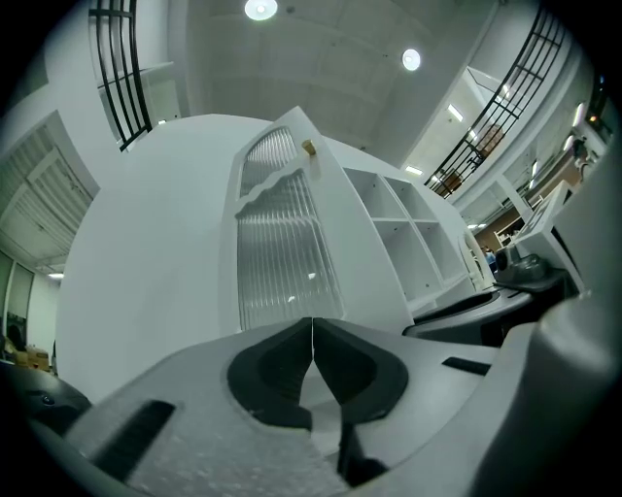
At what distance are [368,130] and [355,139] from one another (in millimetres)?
534

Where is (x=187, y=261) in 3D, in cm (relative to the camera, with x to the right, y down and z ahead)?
(-49.5, 5.9, 48.1)

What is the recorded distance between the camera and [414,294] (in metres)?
0.544

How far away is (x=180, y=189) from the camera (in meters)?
0.629

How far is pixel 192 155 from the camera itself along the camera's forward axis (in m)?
0.793

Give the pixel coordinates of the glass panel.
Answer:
(283,261)

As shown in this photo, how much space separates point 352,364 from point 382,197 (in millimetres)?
773

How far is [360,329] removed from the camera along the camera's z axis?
0.262 feet

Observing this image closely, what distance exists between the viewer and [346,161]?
1213mm

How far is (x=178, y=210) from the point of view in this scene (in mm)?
571

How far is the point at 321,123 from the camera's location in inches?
137.91

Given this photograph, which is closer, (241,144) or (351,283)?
(351,283)

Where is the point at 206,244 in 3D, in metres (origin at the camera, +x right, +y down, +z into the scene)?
(-0.437, -0.011, 0.536)

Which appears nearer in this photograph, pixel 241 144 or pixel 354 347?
pixel 354 347

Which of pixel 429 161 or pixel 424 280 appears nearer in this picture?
pixel 424 280

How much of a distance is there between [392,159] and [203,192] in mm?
5274

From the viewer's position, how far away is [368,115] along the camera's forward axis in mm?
3338

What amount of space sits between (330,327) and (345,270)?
7.5 centimetres
